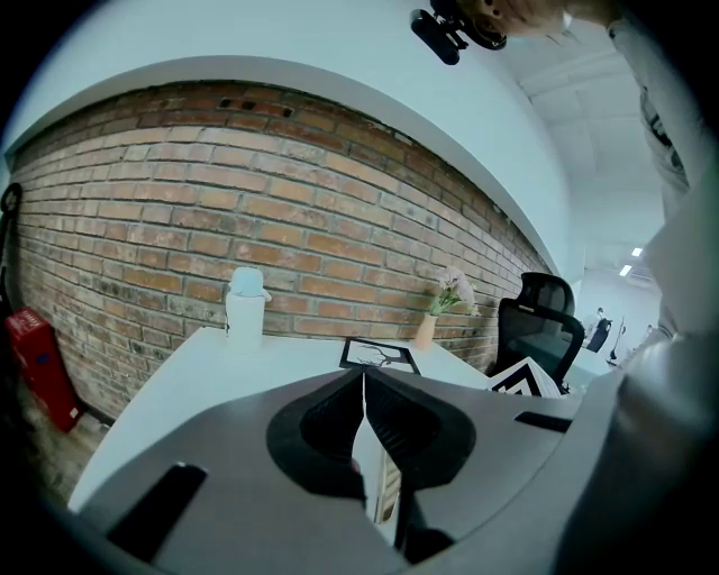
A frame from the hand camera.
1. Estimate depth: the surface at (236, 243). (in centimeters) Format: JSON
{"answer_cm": 36}
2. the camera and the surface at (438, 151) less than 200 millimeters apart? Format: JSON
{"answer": false}
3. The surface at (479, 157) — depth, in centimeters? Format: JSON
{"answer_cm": 41}
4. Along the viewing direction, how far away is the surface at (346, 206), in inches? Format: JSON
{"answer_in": 17}
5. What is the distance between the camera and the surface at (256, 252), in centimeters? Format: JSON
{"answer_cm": 38}
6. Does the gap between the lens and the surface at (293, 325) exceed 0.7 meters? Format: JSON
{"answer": false}
